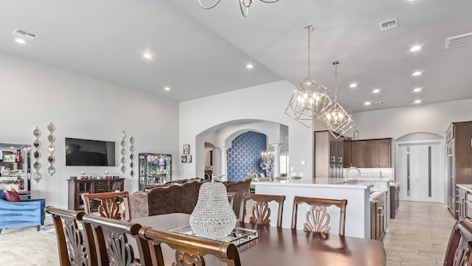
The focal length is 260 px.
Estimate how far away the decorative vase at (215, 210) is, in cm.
149.2
